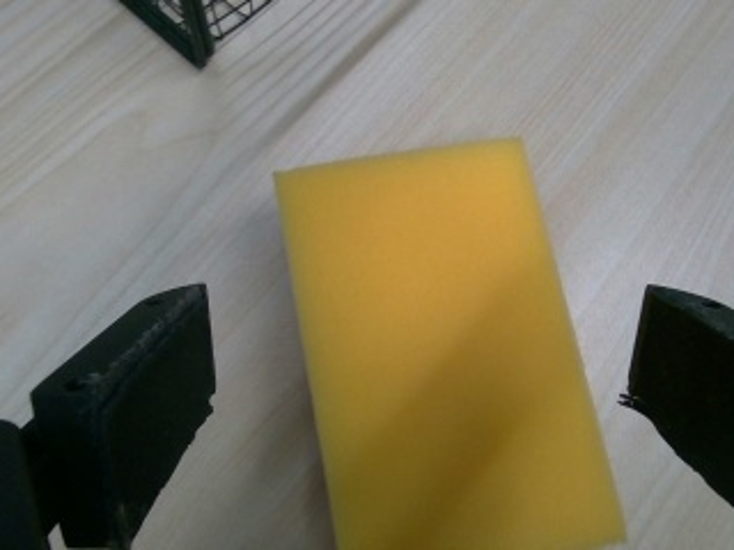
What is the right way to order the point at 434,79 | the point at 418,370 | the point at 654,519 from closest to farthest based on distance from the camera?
1. the point at 418,370
2. the point at 654,519
3. the point at 434,79

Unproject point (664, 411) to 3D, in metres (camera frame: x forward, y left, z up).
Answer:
(0.083, -0.051, -0.023)

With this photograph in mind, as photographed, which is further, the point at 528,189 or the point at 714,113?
the point at 714,113

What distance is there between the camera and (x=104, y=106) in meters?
0.161

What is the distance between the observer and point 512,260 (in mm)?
131

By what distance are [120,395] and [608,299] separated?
0.489 ft

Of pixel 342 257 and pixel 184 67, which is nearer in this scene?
pixel 342 257

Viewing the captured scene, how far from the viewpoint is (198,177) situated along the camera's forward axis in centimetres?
15.9

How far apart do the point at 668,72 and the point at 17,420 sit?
0.806 ft

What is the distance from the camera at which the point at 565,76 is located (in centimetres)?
18.0

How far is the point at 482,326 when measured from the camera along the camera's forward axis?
0.416 ft

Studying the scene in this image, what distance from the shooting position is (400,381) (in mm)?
122

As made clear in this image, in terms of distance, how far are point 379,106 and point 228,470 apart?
125mm

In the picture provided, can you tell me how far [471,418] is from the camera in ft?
0.400

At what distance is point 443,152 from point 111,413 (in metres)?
0.103

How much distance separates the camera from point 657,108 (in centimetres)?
18.0

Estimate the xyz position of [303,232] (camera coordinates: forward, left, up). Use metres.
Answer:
(0.128, 0.016, 0.011)

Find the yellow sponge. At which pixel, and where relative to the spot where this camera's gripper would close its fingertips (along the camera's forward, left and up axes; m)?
(443, 344), offset (0.012, -0.007, -0.010)
